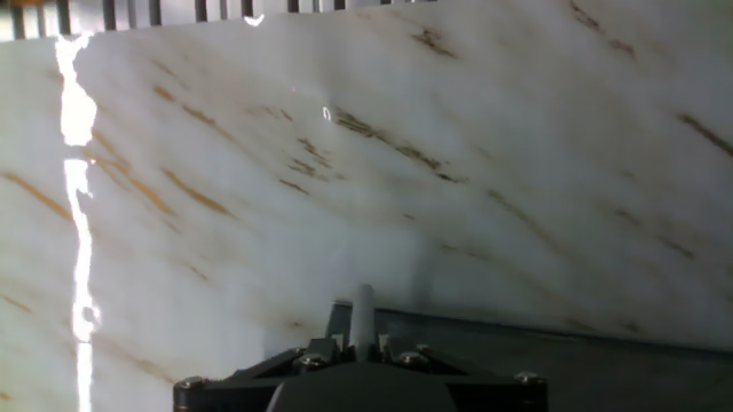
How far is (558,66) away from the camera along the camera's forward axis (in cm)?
45.1

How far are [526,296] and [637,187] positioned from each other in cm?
13.8

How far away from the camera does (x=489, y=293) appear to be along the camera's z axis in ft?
1.535

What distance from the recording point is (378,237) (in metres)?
0.464

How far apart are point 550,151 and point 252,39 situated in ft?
0.914

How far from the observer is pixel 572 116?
1.492 feet

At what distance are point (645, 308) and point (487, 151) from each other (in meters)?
0.202

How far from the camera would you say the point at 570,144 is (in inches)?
17.99

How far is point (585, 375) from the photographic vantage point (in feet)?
1.398

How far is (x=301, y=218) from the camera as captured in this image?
1.517 feet

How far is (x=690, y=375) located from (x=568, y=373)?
11.5 centimetres

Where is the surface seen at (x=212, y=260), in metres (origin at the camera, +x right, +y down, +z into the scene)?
(-0.142, 0.053, 0.466)

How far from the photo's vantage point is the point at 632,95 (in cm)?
45.3

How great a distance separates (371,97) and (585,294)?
0.856 ft

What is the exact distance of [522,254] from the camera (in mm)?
465

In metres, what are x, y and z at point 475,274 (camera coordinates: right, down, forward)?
(0.095, 0.066, 0.467)

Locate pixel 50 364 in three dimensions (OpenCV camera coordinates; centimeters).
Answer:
(-29.1, 14.9, 47.3)

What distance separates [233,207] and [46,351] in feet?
0.711
